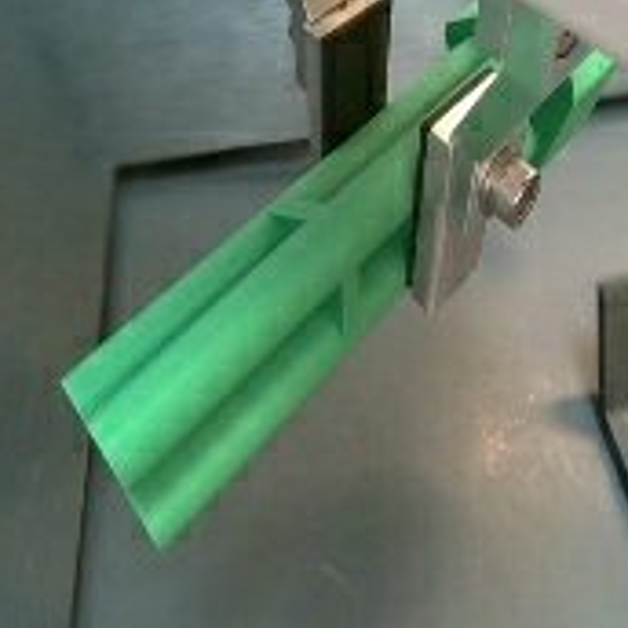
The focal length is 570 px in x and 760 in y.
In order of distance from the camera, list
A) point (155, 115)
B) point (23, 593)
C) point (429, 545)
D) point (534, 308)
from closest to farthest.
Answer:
point (23, 593) < point (429, 545) < point (534, 308) < point (155, 115)

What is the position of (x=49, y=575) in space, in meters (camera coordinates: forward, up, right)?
(0.195, -0.066, -0.089)

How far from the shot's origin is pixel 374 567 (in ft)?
0.670

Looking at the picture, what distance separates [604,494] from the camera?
21.2 cm

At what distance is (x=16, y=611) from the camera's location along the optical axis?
0.183m

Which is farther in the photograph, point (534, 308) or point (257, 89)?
point (257, 89)

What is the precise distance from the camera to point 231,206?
0.299 m

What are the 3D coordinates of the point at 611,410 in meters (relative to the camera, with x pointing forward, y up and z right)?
(0.221, -0.029, 0.120)

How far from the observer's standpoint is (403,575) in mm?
202

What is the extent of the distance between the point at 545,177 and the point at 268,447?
18.5cm

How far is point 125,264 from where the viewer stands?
0.281 metres

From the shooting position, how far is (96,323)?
9.99 inches

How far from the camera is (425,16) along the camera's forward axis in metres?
0.306

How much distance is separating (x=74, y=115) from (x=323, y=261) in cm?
22.8

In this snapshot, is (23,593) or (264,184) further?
(264,184)

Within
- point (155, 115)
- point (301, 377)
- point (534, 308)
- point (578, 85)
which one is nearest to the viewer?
point (301, 377)

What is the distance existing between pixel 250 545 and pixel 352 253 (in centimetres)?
12.2

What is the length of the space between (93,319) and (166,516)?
0.543 ft

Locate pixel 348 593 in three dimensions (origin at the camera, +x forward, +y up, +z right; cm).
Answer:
(20.0, -7.5, 1.2)

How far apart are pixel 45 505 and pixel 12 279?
70 millimetres

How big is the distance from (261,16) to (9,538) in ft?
0.707

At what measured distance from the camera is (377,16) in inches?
5.15

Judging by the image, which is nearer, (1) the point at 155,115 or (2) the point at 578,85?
(2) the point at 578,85
